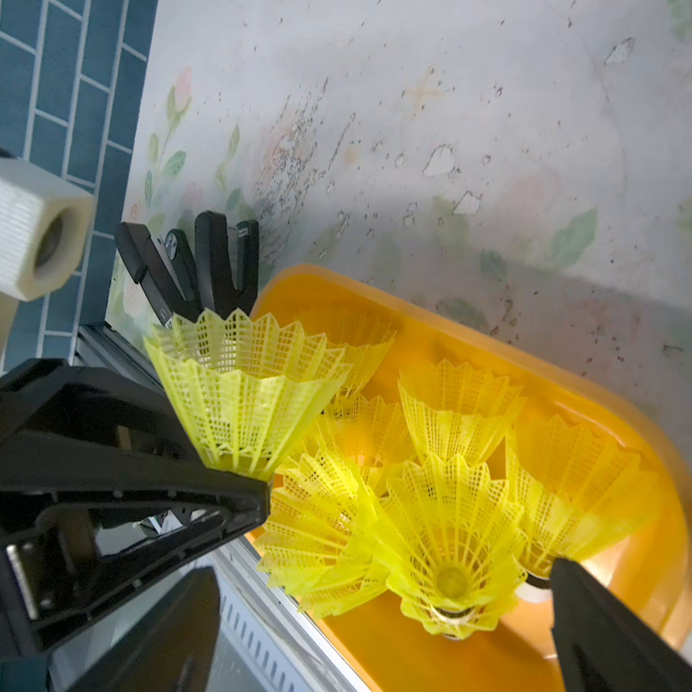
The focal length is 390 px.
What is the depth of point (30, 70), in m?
0.50
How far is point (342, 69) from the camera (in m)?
0.30
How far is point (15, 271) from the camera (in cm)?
10.5
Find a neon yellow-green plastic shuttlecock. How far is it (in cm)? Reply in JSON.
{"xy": [250, 378], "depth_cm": 12.5}
